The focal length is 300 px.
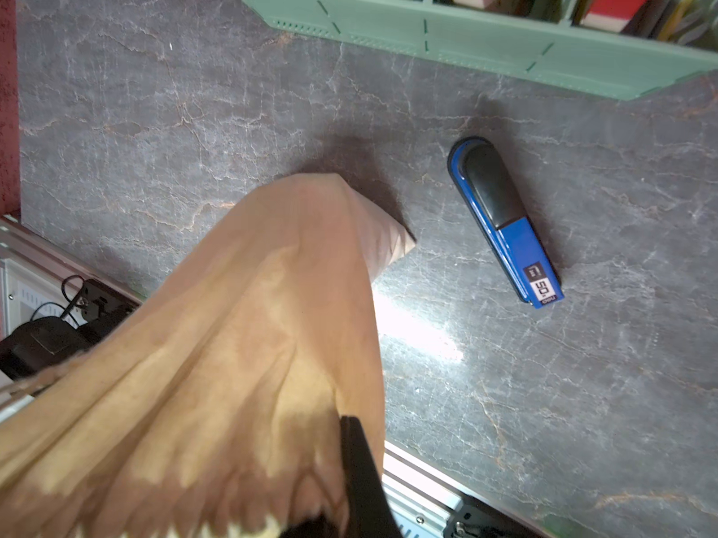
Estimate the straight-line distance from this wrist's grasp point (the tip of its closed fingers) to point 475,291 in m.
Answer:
0.258

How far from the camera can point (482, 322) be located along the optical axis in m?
0.327

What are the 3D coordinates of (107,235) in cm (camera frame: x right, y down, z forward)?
(-37.0, -4.6, 41.4)

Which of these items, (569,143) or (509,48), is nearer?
(509,48)

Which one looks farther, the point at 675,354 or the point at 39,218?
the point at 39,218

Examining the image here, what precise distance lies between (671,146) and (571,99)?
0.082 meters

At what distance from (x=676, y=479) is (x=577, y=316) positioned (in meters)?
0.183

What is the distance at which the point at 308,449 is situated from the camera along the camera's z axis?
8.2 centimetres

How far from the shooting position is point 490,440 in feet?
1.181

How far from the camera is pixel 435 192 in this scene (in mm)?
304

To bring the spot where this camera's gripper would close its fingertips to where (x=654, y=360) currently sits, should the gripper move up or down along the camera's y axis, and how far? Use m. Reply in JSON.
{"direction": "down", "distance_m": 0.029}

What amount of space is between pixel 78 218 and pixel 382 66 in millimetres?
475

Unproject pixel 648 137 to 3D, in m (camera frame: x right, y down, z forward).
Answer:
(0.230, -0.099, 0.259)

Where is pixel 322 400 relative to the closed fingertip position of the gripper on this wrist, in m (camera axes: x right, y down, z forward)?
(-0.005, -0.010, 0.001)

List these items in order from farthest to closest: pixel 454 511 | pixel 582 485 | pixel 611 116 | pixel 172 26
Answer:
1. pixel 454 511
2. pixel 582 485
3. pixel 172 26
4. pixel 611 116

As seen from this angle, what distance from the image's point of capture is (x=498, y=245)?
27.0cm

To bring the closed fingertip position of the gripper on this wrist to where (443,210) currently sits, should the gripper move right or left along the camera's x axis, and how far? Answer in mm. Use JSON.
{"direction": "right", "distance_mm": 89}

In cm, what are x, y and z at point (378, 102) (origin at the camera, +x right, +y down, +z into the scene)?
(1.7, -15.1, 29.4)

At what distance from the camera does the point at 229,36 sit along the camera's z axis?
307 millimetres

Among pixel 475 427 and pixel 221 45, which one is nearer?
pixel 221 45

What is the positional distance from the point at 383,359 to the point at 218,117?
326 mm

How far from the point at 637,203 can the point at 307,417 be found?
12.67 inches

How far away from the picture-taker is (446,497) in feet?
1.315

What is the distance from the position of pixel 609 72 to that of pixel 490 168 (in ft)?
0.298

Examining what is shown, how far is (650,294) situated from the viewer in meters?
0.288

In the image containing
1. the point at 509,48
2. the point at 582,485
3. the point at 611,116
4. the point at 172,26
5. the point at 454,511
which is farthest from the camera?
the point at 454,511

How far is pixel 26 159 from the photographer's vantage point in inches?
16.29
